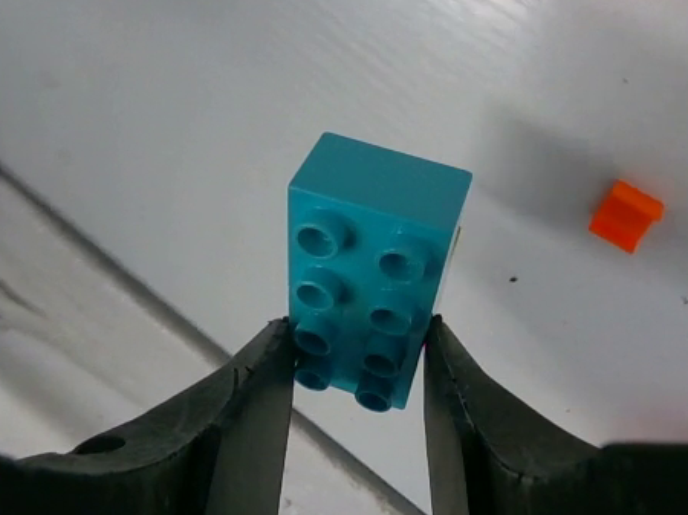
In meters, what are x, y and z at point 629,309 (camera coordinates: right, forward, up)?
(0.098, 0.201, -0.018)

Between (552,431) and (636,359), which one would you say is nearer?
(552,431)

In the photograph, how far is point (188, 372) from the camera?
1.187ft

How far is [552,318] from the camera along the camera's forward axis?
21.9 cm

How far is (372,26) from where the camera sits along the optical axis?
19.7 cm

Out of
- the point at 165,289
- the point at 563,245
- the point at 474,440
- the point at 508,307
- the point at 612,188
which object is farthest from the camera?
the point at 165,289

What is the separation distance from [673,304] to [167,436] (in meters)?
0.174

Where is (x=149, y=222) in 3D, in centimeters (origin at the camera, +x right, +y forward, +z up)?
(-10.0, 31.4, 1.8)

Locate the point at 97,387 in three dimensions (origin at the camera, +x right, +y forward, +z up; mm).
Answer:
(-189, 471, -100)

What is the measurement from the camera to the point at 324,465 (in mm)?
340

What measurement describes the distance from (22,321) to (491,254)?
0.382 meters

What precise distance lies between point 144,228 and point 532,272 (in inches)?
7.95

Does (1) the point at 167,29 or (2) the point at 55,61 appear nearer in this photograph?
(1) the point at 167,29

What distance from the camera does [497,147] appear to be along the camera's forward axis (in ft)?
0.643

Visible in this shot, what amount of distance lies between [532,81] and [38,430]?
572mm

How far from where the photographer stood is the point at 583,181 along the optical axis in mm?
187

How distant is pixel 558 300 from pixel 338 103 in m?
0.107

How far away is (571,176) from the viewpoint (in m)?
0.188

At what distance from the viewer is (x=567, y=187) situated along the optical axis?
19.1 cm

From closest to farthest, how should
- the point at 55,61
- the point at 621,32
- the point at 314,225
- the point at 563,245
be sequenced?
the point at 314,225
the point at 621,32
the point at 563,245
the point at 55,61

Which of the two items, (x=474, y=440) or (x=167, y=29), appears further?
(x=167, y=29)

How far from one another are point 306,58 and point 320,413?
0.189 m

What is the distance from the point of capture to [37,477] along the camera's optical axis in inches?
1.72
